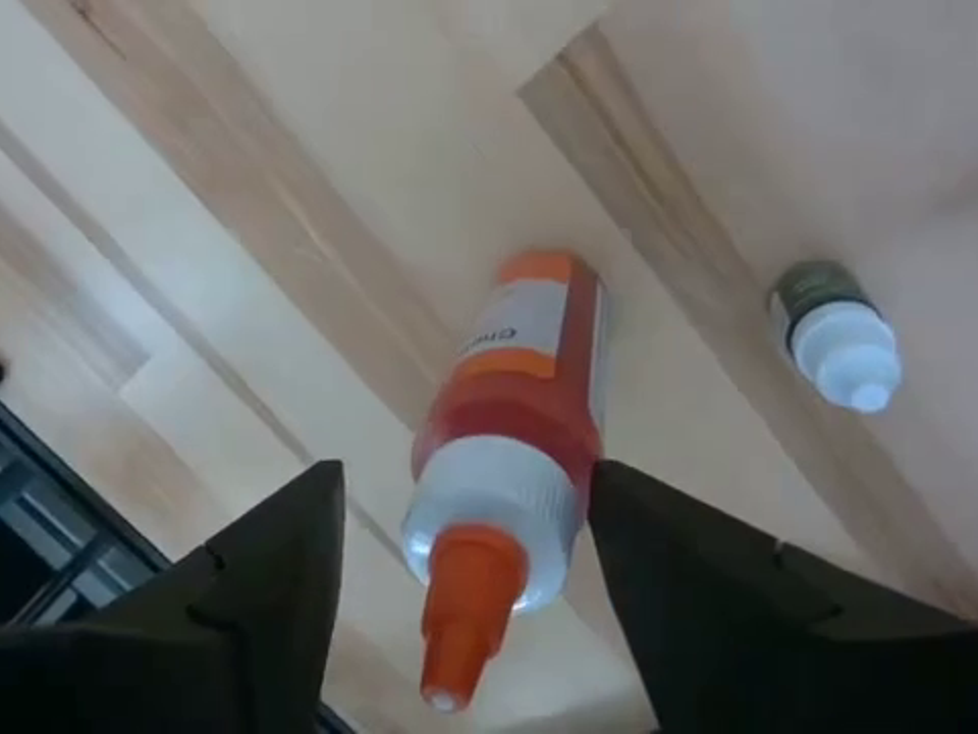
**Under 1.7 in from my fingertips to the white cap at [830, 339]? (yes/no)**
no

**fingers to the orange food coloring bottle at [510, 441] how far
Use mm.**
14 mm

